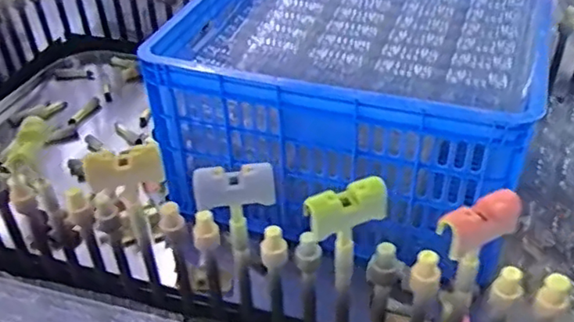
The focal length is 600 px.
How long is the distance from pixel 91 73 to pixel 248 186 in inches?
31.04

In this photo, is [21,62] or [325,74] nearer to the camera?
[325,74]

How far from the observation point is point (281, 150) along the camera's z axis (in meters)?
0.778

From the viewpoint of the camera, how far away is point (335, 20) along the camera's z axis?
0.776 metres

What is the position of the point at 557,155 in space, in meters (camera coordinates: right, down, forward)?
(0.364, -0.008, 0.807)

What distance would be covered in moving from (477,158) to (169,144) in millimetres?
400

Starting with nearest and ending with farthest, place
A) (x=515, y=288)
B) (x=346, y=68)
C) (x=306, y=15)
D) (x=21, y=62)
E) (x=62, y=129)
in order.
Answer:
(x=515, y=288) < (x=346, y=68) < (x=306, y=15) < (x=62, y=129) < (x=21, y=62)

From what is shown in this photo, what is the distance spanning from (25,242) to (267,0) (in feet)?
1.536

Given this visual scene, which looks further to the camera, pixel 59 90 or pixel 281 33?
pixel 59 90

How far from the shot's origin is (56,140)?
1.039 meters

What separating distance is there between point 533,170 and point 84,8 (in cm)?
94.6

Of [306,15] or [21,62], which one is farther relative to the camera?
[21,62]

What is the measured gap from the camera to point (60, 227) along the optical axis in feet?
2.780

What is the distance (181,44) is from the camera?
0.829 meters

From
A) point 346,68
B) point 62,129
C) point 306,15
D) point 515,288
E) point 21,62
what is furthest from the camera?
point 21,62

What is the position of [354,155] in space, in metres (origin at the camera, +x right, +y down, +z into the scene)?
(0.082, -0.006, 0.730)

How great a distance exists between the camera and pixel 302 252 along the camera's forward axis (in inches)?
23.81

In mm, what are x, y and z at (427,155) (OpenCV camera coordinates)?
(164, -7, 698)

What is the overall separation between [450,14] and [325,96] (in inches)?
8.54

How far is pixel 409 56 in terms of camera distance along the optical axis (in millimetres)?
711

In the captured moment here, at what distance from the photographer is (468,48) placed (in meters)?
0.708

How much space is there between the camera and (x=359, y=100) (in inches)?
26.42

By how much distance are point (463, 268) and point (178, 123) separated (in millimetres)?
419
